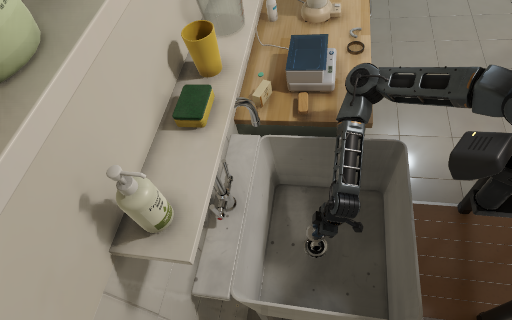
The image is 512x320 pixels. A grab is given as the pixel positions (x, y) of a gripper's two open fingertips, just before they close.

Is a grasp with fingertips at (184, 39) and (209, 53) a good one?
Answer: No

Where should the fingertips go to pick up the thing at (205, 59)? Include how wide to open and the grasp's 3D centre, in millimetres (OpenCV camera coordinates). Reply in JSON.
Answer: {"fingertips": [[182, 43], [222, 39]], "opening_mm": 90, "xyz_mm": [-118, -257, 730]}

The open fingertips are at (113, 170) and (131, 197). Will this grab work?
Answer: Yes

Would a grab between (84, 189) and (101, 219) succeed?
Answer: No

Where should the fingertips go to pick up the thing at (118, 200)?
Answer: [[112, 197], [131, 166]]

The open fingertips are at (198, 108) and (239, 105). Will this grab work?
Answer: No

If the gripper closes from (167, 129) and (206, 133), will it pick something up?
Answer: No

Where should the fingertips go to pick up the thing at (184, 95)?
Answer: [[172, 122], [211, 121]]

